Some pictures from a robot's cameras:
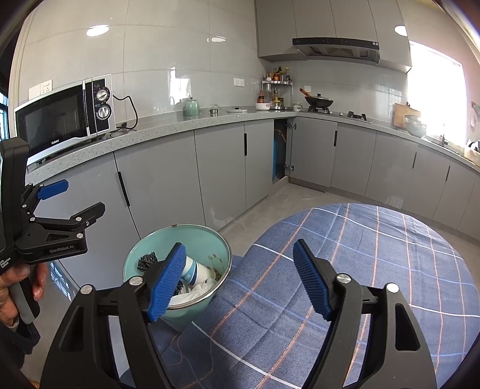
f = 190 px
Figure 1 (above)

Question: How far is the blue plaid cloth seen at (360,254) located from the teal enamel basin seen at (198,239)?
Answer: 35.7 cm

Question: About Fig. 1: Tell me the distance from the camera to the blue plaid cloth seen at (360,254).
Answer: 28.9 cm

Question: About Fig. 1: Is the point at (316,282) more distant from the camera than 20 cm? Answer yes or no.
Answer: no

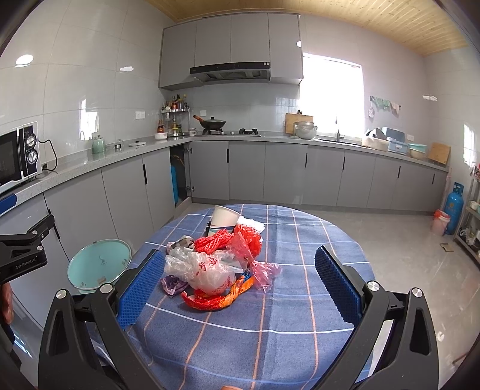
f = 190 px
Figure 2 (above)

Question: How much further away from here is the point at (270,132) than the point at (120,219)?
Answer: 127.9 cm

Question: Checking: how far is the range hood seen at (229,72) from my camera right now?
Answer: 177.9 cm

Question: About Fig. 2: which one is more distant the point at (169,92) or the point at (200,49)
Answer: the point at (169,92)

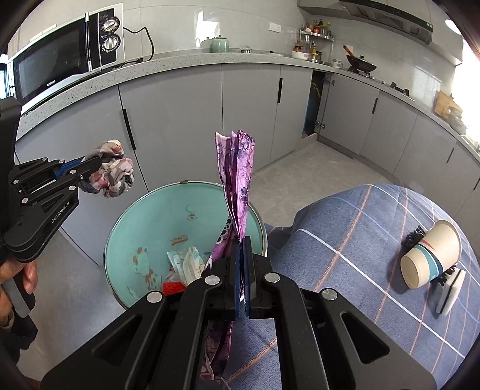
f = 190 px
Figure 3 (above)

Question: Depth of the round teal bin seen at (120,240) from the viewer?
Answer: 23.2 cm

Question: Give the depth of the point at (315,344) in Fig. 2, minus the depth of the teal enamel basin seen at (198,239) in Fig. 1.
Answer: -22.7 cm

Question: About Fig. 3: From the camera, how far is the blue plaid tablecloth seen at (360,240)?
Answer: 19.7 cm

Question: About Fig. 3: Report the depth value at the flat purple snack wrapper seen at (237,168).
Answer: 13.4 cm

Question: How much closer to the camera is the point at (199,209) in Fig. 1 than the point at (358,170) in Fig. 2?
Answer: 70.8 cm

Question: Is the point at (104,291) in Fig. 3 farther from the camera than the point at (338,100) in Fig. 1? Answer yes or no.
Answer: no

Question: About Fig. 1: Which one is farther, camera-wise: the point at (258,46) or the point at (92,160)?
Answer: the point at (258,46)

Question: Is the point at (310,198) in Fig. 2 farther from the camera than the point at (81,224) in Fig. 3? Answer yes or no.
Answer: yes

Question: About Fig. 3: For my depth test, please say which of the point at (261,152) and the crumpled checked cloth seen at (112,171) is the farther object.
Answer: the point at (261,152)

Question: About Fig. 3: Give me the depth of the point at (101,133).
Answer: 42.7 cm

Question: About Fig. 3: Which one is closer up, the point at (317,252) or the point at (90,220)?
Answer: the point at (317,252)

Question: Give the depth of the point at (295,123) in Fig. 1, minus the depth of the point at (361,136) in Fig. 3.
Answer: 34.9 cm

